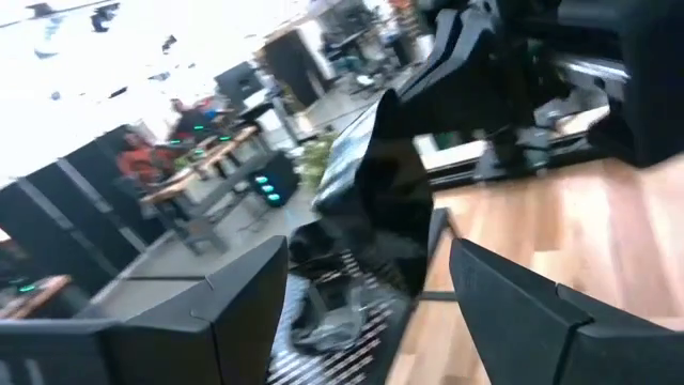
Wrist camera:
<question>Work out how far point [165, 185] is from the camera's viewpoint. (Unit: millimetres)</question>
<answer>3272</answer>
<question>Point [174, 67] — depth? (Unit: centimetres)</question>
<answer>417.3</answer>
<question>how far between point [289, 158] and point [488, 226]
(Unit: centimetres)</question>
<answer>349.3</answer>
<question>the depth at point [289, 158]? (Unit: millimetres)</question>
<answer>3928</answer>
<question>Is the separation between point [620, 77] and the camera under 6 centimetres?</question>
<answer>Nope.</answer>
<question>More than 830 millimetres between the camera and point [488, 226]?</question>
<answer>Nope.</answer>
